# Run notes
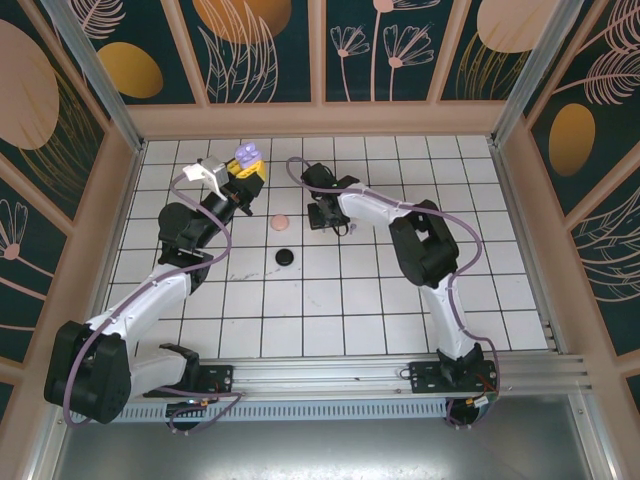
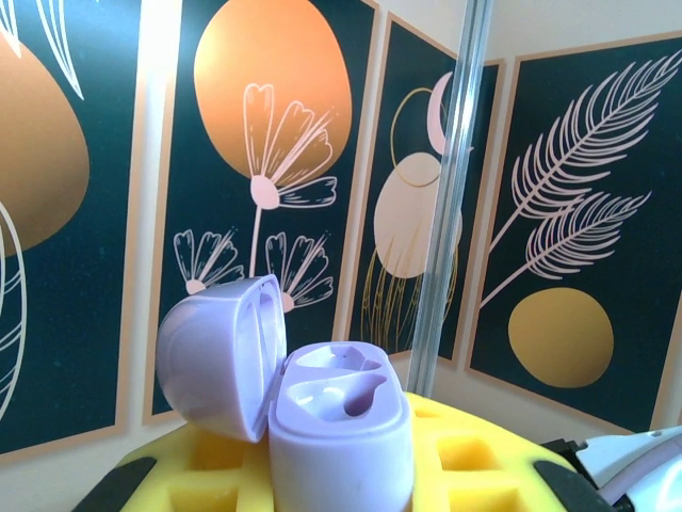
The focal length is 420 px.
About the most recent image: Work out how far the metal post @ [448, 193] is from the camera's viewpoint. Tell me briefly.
0.881 m from the camera.
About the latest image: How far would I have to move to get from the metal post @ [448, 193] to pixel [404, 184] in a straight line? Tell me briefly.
Straight line: 0.129 m.
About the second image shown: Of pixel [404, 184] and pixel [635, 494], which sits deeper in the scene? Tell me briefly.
It's pixel [404, 184].
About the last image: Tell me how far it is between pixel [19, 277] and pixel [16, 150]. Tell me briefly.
Roughly 0.123 m.
